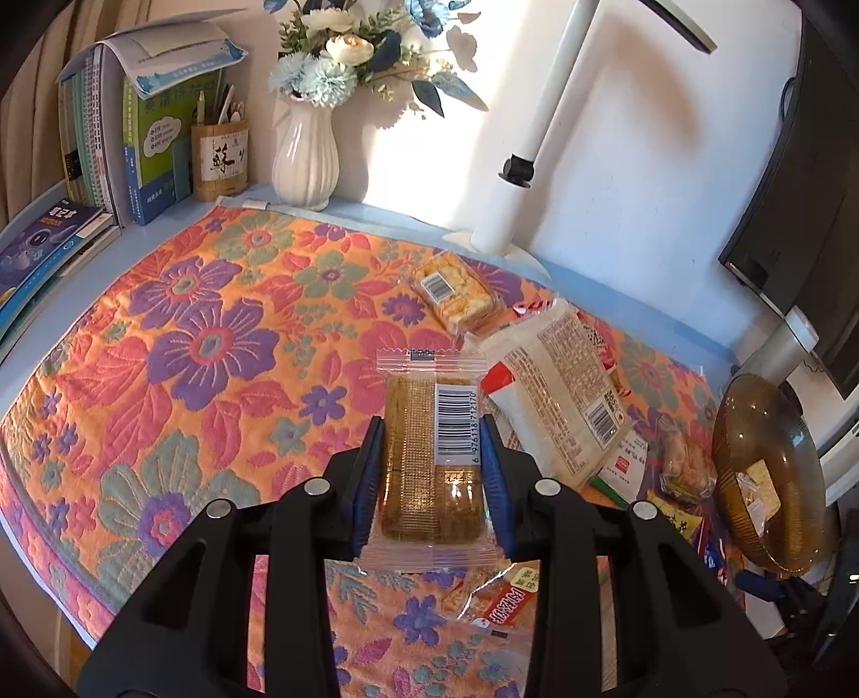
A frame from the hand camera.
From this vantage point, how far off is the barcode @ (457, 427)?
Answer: 4.5 inches
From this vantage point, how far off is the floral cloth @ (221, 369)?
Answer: 8.6 inches
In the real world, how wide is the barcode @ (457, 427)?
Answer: 0.6 inches
